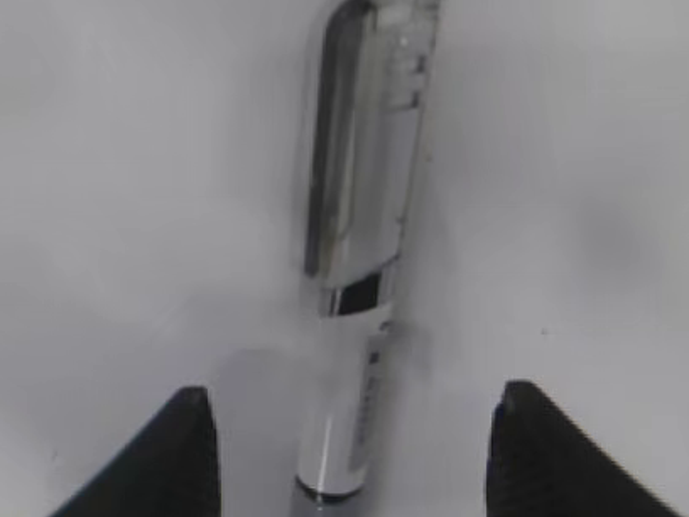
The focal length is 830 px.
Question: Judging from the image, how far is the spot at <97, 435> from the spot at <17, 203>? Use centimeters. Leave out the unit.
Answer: 4.2

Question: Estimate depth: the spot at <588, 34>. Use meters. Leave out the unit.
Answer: 0.123

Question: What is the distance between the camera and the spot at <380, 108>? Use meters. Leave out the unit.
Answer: 0.117

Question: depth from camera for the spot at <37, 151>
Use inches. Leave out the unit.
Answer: 5.0

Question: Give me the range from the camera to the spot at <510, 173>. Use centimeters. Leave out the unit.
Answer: 13.0

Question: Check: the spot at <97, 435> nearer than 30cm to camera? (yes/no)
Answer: Yes.

